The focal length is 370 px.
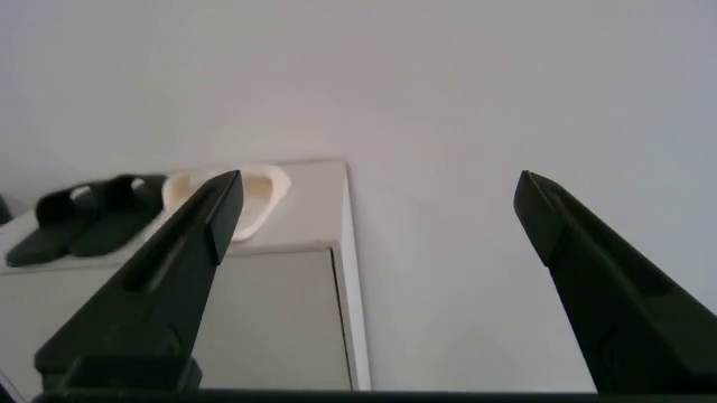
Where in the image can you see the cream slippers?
(259, 196)

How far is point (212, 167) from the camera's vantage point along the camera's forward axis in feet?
2.134

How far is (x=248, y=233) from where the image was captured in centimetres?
45.1

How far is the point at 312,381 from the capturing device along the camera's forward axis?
1.720 feet

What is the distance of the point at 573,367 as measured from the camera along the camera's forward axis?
81.6 centimetres

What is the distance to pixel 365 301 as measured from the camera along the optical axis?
0.765 m
